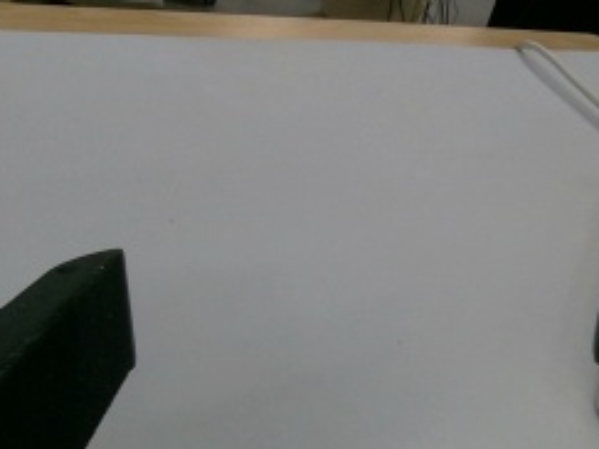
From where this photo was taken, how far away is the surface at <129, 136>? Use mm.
Approx. 314 mm.
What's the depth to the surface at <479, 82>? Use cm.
Approx. 47.4 cm.
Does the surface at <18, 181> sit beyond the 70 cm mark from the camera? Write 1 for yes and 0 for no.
0
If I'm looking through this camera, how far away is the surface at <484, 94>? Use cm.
Approx. 45.5 cm.
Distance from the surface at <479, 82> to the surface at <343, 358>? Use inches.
Approx. 13.3 in.
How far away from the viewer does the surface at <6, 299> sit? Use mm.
Approx. 217 mm.
